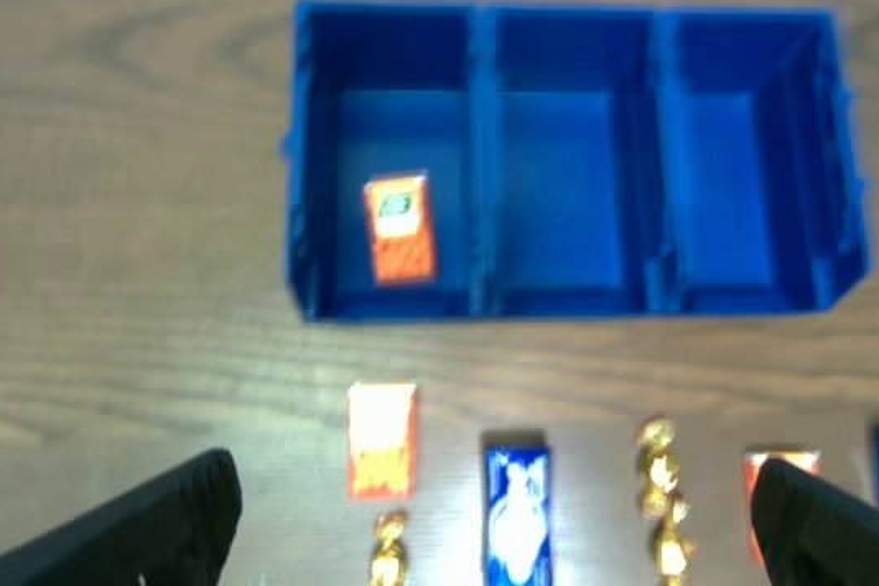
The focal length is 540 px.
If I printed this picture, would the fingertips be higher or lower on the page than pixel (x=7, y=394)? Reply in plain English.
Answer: In the picture, the fingertips appear lower than pixel (x=7, y=394).
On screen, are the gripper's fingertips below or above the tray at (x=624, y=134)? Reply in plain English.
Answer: In the camera image, the gripper's fingertips are below the tray at (x=624, y=134).
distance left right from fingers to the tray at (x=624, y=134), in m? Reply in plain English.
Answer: 0.071 m to the right.
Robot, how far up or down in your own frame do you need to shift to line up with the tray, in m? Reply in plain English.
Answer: That's 0.012 m up, gripper frame.
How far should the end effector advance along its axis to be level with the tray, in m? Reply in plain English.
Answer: It's 0.282 m.
